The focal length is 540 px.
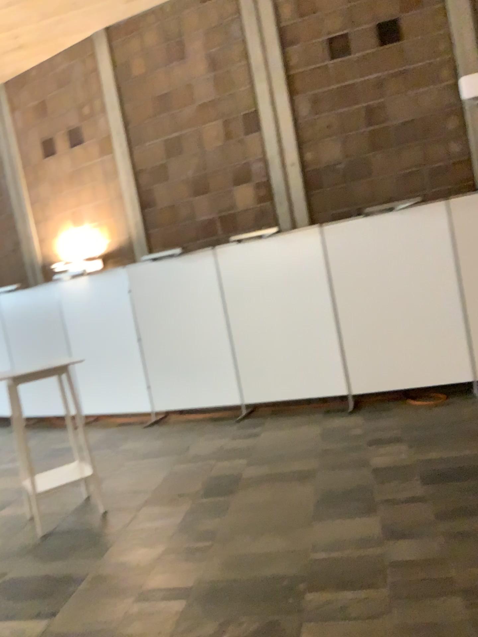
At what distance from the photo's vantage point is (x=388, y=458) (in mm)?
4062

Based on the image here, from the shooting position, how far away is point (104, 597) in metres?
2.88

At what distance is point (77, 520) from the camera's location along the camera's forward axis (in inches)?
156

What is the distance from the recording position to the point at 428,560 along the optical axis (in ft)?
8.79

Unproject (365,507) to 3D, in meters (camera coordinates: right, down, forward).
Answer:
(0.80, 1.22, 3.32)

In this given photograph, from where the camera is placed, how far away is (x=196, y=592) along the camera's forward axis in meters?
2.78

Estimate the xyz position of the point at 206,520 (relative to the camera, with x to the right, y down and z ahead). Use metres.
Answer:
(-0.21, 1.39, 3.57)

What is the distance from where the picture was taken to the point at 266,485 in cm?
397

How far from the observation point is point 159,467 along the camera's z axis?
15.6 feet

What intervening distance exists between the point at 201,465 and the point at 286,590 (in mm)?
2063

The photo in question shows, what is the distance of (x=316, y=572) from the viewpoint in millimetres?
2752

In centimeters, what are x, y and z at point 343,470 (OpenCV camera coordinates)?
(79, 118, 398)

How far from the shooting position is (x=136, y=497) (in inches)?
163

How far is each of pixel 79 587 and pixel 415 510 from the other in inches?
78.4
